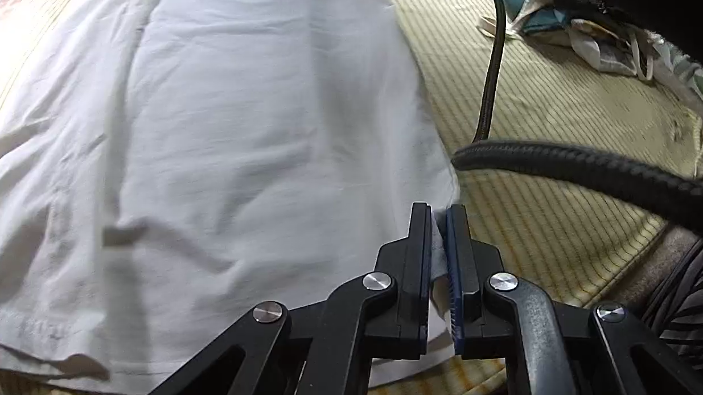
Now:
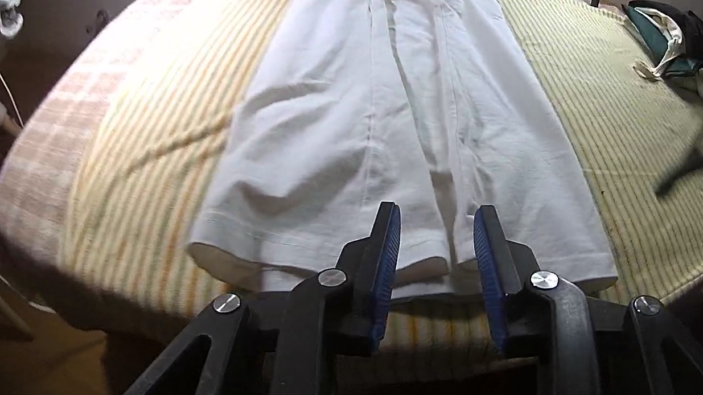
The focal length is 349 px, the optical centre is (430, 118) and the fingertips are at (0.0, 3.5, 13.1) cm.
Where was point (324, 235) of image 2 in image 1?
[26, 311]
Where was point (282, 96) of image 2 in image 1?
[9, 147]
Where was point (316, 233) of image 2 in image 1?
[19, 308]
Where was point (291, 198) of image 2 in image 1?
out of view
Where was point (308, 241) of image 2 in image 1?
[14, 318]
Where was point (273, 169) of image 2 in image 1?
out of view
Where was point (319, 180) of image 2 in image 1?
[14, 249]
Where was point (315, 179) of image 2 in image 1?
[10, 248]
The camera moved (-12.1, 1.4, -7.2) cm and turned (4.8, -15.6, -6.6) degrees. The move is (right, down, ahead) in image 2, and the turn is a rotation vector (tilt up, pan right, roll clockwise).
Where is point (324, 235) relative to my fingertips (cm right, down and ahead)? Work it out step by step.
Match in image 1: (26, 311)
Lens distortion: too large to triangulate
Estimated depth ≈ 16.2 cm
Right of the camera ≈ -5.3 cm
Down from the camera ≈ 5.9 cm
Offset = (right, down, depth) − fingertips = (-5.3, 5.9, 16.2) − (0.0, 3.5, 13.1) = (-5.3, 2.4, 3.1) cm
If I closed now, would that point be between the fingertips? no
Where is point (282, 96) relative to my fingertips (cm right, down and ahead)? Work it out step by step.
Match in image 1: (9, 147)
Lens distortion: too large to triangulate
Estimated depth ≈ 22.0 cm
Right of the camera ≈ -10.0 cm
Down from the camera ≈ -1.5 cm
Offset = (right, down, depth) − fingertips = (-10.0, -1.5, 22.0) − (0.0, 3.5, 13.1) = (-10.0, -5.0, 8.9) cm
If I closed now, would that point be between the fingertips? no
